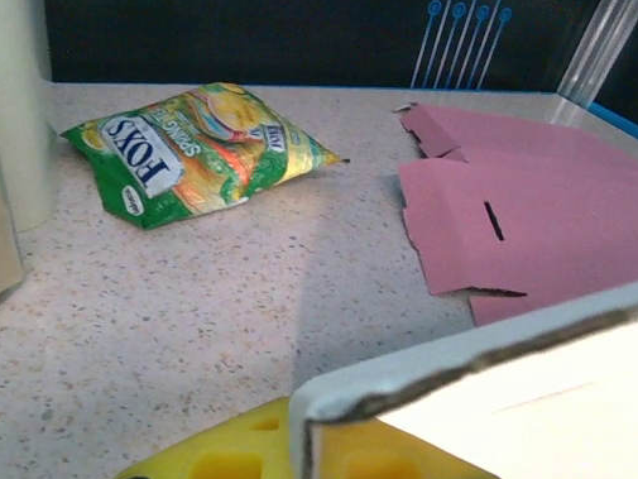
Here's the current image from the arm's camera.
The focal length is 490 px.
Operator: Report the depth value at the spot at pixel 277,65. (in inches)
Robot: 21.7
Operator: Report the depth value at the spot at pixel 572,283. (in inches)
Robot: 12.2
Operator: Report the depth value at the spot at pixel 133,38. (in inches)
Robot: 18.7
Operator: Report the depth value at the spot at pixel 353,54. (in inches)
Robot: 22.8
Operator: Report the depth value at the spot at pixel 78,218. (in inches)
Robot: 11.4
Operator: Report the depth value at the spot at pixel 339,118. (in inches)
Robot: 19.1
